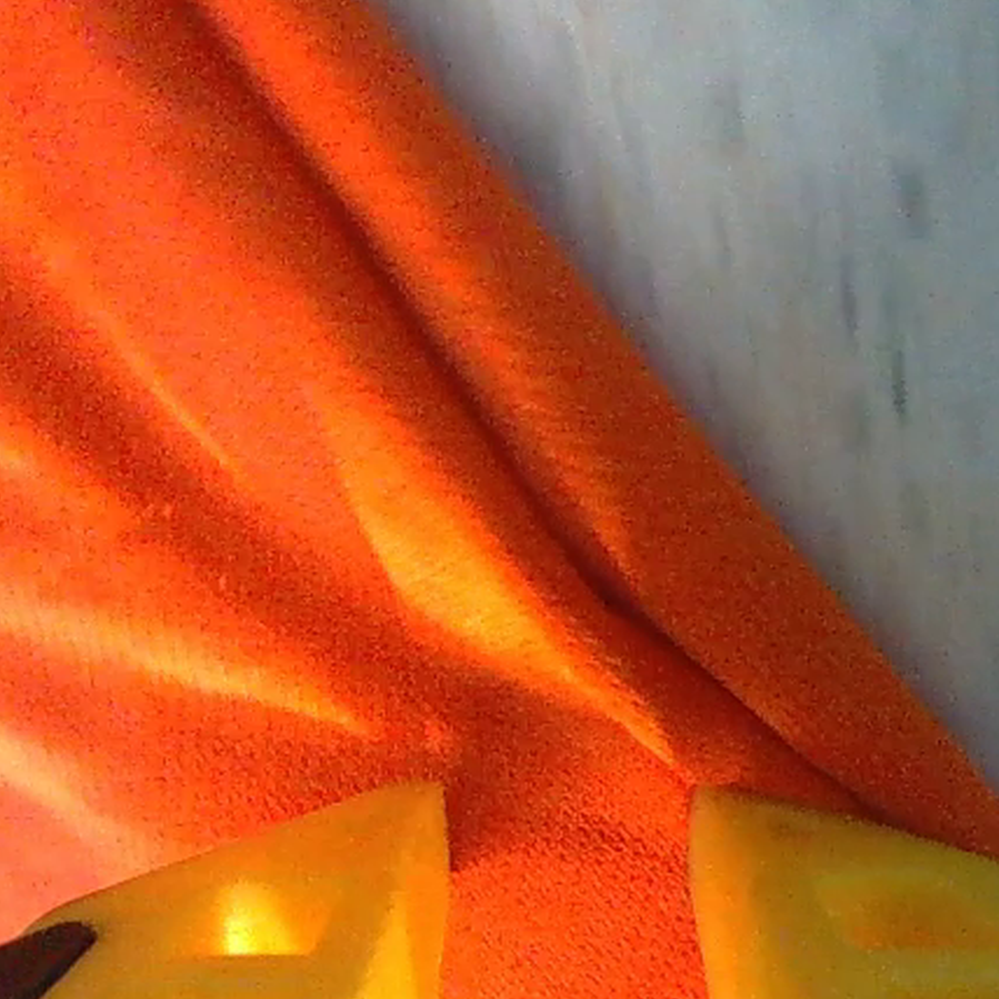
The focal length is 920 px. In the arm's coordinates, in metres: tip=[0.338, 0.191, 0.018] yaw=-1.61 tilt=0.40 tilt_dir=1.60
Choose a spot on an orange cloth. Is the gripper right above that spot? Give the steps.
Orange cloth: pixel (162, 505)
Where the gripper would land: (572, 827)
Error right in the picture ≈ -0.045 m
Error up in the picture ≈ 0.028 m
Picture right, in the arm's axes = (cos(yaw), sin(yaw)) = (cos(-1.61), sin(-1.61)) = (-0.039, -0.999)
Picture up, in the arm's axes = (-sin(yaw), cos(yaw)) = (0.999, -0.039)
Move = error right × picture right + error up × picture up = -0.045 × (-0.039, -0.999) + 0.028 × (0.999, -0.039) = (0.030, 0.044) m
Goal = tip + move = (0.338, 0.191) + (0.030, 0.044) = (0.368, 0.235) m
Distance to move = √(0.030² + 0.044²) = 0.053 m
Lined up (within 0.02 m)? 0.053 ≥ 0.02, so no
